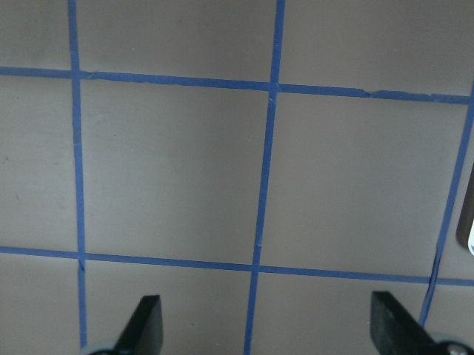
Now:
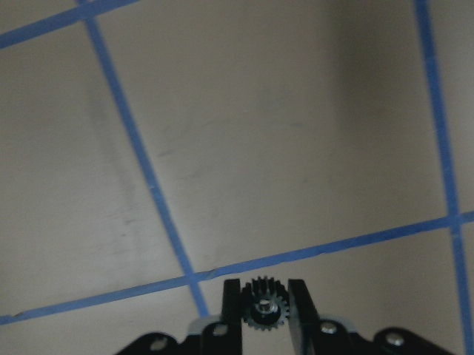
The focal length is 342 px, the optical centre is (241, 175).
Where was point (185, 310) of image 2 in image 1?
[31, 101]
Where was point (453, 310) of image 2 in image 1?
[225, 162]
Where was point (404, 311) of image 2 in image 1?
[191, 152]
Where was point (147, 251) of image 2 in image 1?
[14, 41]
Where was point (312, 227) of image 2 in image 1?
[139, 61]
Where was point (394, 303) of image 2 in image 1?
[185, 143]
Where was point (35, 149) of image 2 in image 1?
out of view
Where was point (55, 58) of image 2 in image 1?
out of view
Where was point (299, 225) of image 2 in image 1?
[130, 56]
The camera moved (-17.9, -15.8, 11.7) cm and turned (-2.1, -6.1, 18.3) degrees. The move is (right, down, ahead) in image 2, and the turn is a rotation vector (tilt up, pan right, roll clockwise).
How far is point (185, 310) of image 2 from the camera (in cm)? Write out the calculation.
Same point in image 1: (31, 101)
Lens distortion: small
With the camera's turn undone = (31, 101) rotated by (2.1, 6.1, -18.3) degrees = (63, 153)
Shift in y = 153 - 310 = -157 px
Pixels from centre = 153 - 175 = -22 px
Depth = (focal length · move down - pixels from centre · move ahead) / shift = (342 · (-15.8) - (-22) · 11.7) / (-157) = (-5403.6 - (-257.4)) / (-157) = -5146.2 / (-157) = 32.8 cm
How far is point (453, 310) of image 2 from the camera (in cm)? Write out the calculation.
Same point in image 1: (225, 162)
Lens distortion: small
With the camera's turn undone = (225, 162) rotated by (2.1, 6.1, -18.3) degrees = (256, 150)
Shift in x = 256 - 453 = -197 px
Pixels from centre = 256 - 241 = 15 px
Depth = (focal length · move right - pixels from centre · move ahead) / shift = (342 · (-17.9) - 15 · 11.7) / (-197) = (-6121.8 - 175.5) / (-197) = -6297.3 / (-197) = 32.0 cm
